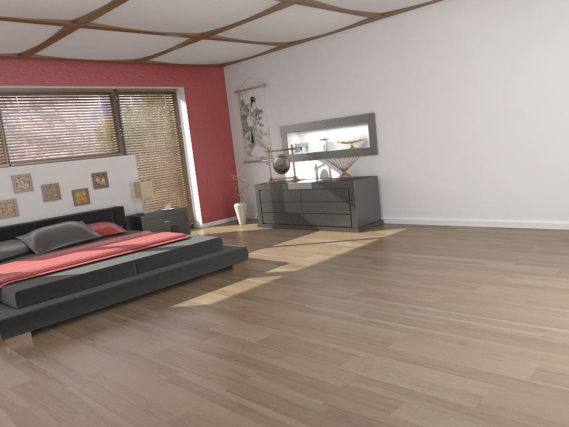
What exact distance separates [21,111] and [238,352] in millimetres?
4682

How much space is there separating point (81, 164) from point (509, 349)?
526cm

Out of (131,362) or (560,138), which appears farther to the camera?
(560,138)

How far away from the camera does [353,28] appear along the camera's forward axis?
5.99 metres

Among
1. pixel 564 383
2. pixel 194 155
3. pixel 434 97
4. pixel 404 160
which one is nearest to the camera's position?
pixel 564 383

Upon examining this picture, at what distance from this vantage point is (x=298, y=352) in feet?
8.66

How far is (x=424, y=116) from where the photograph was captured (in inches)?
218

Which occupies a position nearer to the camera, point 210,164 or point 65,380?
point 65,380

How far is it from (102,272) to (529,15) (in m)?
4.47

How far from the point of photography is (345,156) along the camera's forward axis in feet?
20.9

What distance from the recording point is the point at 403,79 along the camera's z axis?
5.65 m

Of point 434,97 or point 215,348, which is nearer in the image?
point 215,348

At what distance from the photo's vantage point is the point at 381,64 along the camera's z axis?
19.1 feet

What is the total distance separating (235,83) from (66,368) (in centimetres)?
563

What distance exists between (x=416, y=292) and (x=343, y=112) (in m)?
3.44

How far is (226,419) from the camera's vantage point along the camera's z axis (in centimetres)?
206

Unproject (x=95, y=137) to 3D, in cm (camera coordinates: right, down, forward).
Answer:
(-247, -100, 646)

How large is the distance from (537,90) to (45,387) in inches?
186

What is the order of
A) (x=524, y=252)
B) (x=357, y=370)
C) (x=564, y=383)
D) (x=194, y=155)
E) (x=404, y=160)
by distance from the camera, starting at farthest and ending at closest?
(x=194, y=155) > (x=404, y=160) > (x=524, y=252) > (x=357, y=370) > (x=564, y=383)

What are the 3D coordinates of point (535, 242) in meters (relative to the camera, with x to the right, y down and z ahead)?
(2.25, 0.26, 4.41)

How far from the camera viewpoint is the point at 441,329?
2727 mm

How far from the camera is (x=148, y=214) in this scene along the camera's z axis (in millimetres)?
6308

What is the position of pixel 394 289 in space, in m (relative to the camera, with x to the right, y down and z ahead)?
(0.79, 0.54, 3.51)
